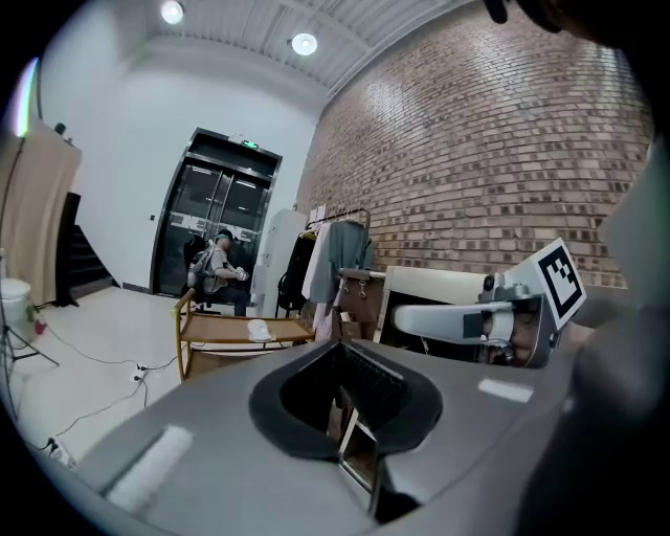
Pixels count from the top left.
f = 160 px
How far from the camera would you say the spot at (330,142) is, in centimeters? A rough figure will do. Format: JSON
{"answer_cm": 239}
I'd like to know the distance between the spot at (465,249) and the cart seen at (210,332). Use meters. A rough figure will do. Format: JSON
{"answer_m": 1.35}
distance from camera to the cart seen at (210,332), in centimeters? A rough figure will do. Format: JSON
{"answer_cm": 60}
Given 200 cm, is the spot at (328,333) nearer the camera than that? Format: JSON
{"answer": true}
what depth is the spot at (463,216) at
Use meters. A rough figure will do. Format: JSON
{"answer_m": 0.74}
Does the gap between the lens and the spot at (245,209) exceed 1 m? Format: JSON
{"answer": true}
